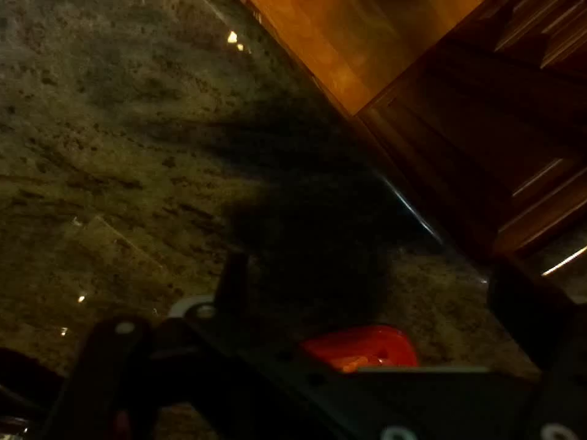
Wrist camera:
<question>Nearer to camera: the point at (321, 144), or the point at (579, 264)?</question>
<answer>The nearer one is the point at (321, 144).</answer>
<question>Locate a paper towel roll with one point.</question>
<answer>I'd need a view that shows the paper towel roll, and this one doesn't.</answer>
